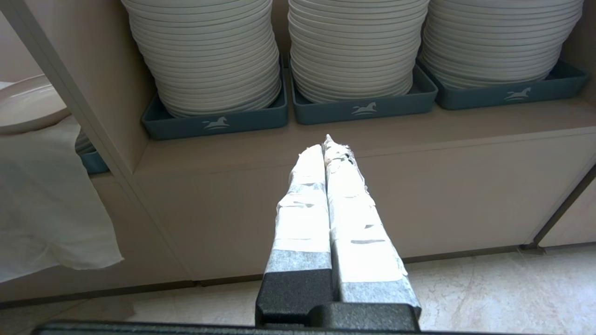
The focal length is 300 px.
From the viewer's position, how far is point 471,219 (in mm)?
616

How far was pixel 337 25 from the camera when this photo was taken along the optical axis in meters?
0.44

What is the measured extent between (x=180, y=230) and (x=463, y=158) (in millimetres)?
523

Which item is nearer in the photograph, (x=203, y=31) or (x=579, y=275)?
(x=203, y=31)

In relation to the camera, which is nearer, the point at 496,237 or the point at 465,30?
the point at 465,30

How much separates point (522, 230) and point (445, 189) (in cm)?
28.2

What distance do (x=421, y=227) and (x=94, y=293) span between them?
790 mm

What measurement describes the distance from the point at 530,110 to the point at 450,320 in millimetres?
452

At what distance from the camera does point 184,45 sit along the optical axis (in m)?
0.44

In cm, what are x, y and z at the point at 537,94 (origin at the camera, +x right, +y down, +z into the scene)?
(42.3, -13.0, 52.1)

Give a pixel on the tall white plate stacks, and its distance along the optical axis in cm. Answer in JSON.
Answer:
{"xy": [358, 42], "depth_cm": 45.0}

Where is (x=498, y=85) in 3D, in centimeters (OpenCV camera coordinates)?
(34.7, -14.4, 51.3)

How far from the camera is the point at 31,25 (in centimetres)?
32.3

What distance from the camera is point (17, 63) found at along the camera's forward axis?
2.219ft

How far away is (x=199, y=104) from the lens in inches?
19.77

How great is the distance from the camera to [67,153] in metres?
0.44

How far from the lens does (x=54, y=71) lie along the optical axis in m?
0.36

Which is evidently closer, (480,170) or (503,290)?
(480,170)
